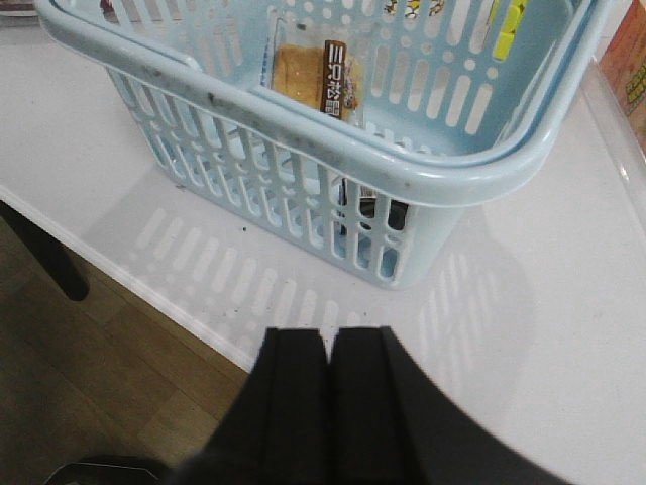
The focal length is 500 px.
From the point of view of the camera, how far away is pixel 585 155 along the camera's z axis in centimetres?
47.6

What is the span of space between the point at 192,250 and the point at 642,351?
1.166ft

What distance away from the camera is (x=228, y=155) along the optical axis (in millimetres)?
340

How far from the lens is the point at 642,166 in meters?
0.466

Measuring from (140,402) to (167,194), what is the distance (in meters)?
0.853

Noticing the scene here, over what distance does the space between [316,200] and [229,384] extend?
94.2 cm

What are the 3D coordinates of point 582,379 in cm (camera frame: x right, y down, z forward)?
(18.9, 10.6, 36.0)

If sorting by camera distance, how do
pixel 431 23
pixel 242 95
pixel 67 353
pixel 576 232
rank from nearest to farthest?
pixel 242 95 < pixel 431 23 < pixel 576 232 < pixel 67 353

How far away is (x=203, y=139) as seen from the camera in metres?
0.340

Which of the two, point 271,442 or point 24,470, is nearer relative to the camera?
point 271,442

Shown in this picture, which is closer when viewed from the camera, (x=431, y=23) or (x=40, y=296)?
(x=431, y=23)

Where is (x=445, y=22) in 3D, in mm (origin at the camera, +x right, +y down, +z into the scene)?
(98, -162, 390)

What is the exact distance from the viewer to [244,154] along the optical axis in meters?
0.343

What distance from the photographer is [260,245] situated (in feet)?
1.370

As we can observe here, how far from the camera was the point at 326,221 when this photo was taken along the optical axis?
0.340 meters

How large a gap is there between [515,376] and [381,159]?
224mm

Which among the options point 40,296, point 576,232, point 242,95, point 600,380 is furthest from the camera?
point 40,296

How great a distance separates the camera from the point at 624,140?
483 mm

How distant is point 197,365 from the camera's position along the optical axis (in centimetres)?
118.2

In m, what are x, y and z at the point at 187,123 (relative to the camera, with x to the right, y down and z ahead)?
(-0.090, -0.073, 0.339)

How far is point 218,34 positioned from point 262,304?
0.250 m

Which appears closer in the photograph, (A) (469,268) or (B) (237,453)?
(B) (237,453)

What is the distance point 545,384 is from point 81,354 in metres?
1.131
